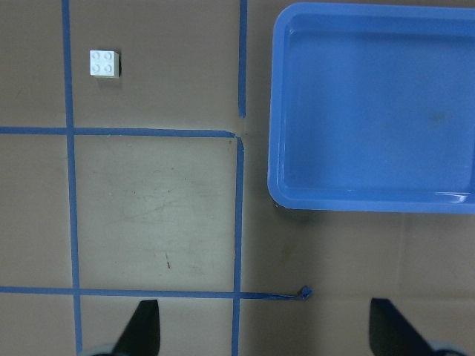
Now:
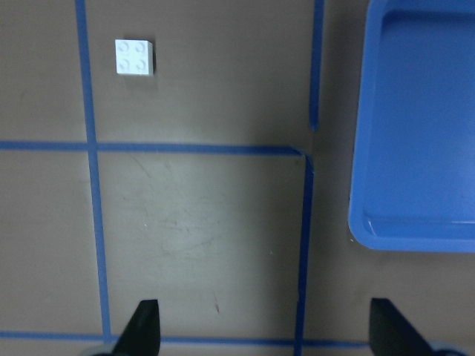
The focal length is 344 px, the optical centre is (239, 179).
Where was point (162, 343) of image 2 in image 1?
[123, 297]
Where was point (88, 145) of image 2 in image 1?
[67, 130]
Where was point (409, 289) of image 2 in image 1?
[324, 248]
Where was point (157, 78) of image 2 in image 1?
[122, 79]
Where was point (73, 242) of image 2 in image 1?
[51, 208]
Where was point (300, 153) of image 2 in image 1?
[233, 136]
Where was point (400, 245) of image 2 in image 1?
[308, 205]
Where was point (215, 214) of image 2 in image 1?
[166, 185]
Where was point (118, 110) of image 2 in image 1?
[91, 102]
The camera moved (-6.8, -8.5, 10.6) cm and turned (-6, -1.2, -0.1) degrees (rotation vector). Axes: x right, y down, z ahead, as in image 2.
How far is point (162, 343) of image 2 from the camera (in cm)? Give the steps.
Match in image 1: (123, 297)
Lens distortion: small
With the camera's turn undone = (123, 297) rotated by (6, 1.2, 0.1) degrees = (134, 257)
Disparity in y = 257 - 343 = -86 px
Pixels from centre = 257 - 179 = 78 px
Depth = (focal length * move down - pixels from centre * move ahead) / disparity = (344 * (-8.5) - 78 * 10.6) / (-86) = (-2924 - 826.8) / (-86) = -3750.8 / (-86) = 43.6 cm
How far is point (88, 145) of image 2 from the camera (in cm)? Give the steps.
Match in image 1: (67, 130)
Lens distortion: small
With the camera's turn undone = (67, 130) rotated by (6, 1.2, 0.1) degrees = (73, 93)
Disparity in y = 93 - 145 = -52 px
Pixels from centre = 93 - 179 = -86 px
Depth = (focal length * move down - pixels from centre * move ahead) / disparity = (344 * (-8.5) - (-86) * 10.6) / (-52) = (-2924 - (-911.6)) / (-52) = -2012.4 / (-52) = 38.7 cm
